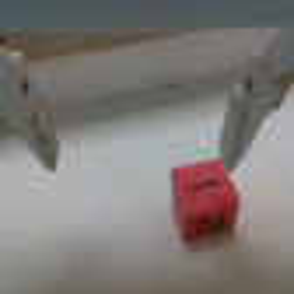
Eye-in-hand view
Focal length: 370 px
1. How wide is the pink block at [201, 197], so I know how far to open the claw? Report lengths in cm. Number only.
3.9
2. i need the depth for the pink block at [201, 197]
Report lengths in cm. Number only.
21.7
